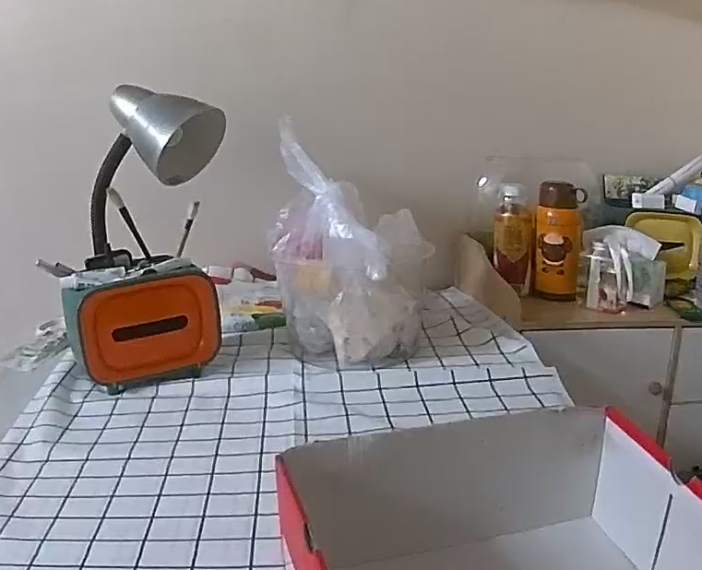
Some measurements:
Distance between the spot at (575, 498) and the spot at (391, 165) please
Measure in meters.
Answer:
0.834 meters
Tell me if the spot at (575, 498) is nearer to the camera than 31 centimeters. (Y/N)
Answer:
N
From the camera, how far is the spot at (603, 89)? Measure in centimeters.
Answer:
128.7 centimeters
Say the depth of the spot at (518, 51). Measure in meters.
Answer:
1.255 meters
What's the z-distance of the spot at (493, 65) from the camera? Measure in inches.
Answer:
49.5 inches
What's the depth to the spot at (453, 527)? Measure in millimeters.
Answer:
526 millimeters
